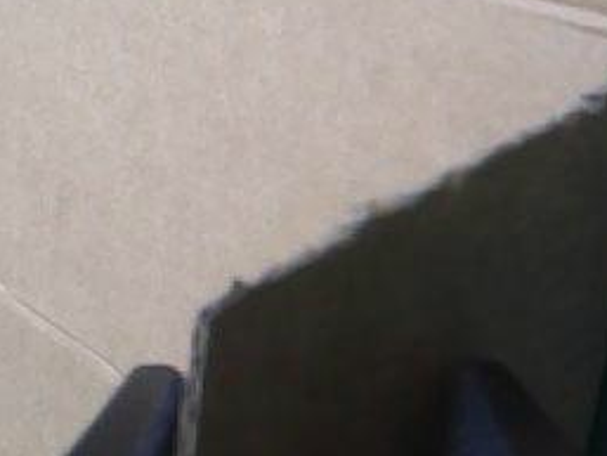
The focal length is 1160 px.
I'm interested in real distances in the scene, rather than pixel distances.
What is the direct line distance between point (x=414, y=383) and point (x=560, y=334)? ~3cm
Please compute the straight-line distance between point (x=414, y=348) and point (x=575, y=320). ~3cm
which of point (x=575, y=320) and point (x=414, y=348) does the camera see from farther away Point (x=575, y=320)
If I'm looking through this camera, how far away is point (x=603, y=258)? ~15cm
which is deeper point (x=414, y=383) or point (x=560, y=334) Point (x=560, y=334)
